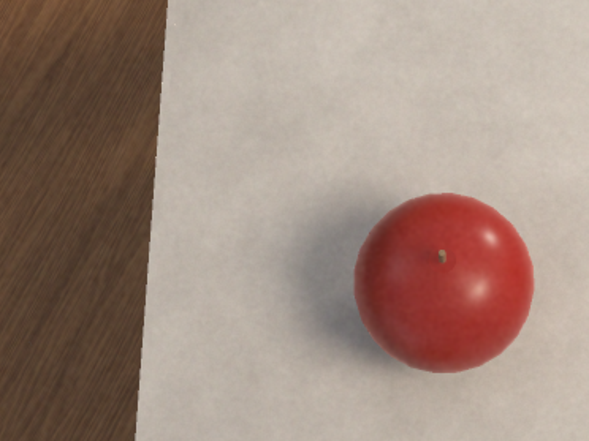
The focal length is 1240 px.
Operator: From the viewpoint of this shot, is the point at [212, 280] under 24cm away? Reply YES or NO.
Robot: NO
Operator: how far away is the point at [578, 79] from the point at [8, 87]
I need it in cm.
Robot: Approximately 48.1cm
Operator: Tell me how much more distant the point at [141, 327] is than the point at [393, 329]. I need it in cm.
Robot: Approximately 35.7cm
